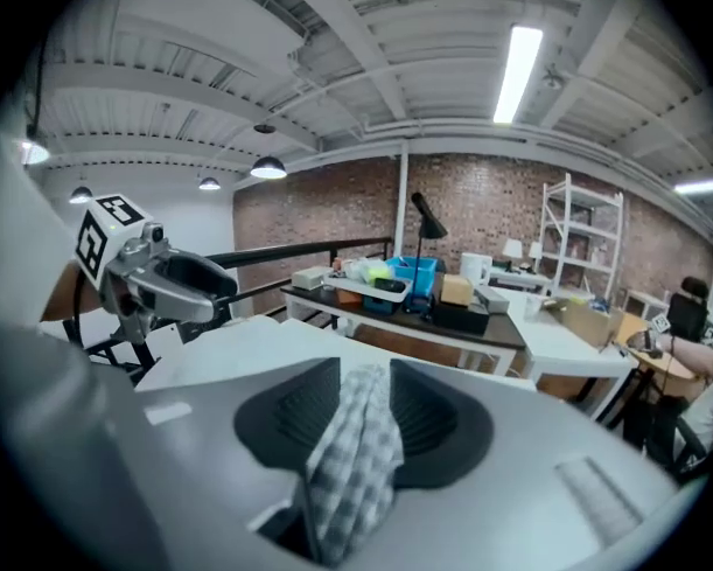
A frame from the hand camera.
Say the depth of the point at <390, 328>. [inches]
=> Depth: 28.5in.
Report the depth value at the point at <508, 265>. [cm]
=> The point at <508, 265> sits about 156.9cm away.
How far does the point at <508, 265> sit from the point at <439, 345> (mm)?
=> 1171mm
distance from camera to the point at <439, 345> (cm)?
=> Looks like 168.0cm.
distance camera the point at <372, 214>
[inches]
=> About 114.4in.
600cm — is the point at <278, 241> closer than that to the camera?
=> yes
